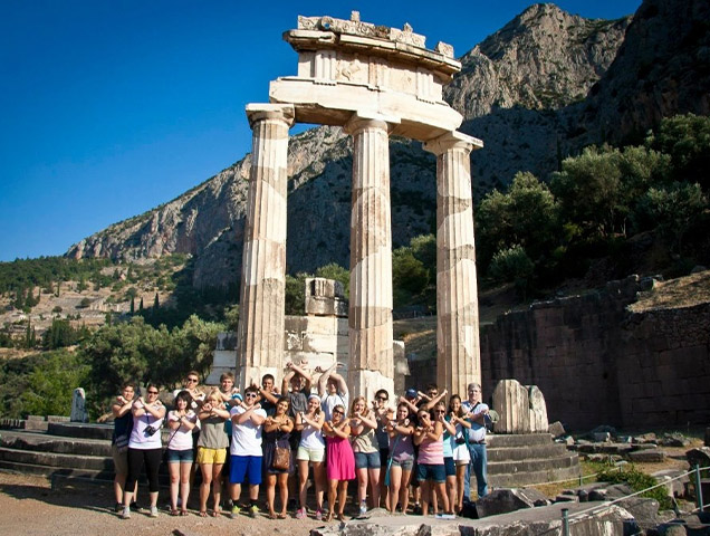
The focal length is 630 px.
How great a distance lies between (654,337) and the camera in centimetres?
2356

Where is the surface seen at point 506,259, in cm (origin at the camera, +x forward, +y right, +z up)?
(4859, 1174, 65)

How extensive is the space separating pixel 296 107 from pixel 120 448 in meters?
10.3

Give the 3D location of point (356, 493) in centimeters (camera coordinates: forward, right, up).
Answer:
(1173, 3, -422)

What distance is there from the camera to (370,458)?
10.4 meters

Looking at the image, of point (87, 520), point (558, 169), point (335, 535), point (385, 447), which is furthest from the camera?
point (558, 169)

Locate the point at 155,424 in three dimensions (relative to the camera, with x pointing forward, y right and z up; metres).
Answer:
(9.85, -3.14, -2.47)

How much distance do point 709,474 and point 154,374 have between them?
63.1 meters

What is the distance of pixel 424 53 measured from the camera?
17688mm

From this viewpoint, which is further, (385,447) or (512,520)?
(385,447)

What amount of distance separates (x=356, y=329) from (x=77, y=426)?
716 centimetres

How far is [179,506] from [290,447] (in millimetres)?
2036

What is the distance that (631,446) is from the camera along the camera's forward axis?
1698 centimetres

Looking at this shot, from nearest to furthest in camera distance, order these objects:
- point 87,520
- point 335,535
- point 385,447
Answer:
point 335,535, point 87,520, point 385,447

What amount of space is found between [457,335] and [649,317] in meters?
10.9

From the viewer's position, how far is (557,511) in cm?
771

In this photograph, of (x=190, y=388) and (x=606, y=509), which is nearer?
(x=606, y=509)

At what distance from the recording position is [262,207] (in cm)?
1600

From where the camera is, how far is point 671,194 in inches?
1519

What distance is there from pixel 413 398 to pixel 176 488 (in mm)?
4522

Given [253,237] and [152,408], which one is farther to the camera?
[253,237]

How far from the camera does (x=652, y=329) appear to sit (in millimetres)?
23672

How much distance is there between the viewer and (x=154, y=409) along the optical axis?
31.7ft
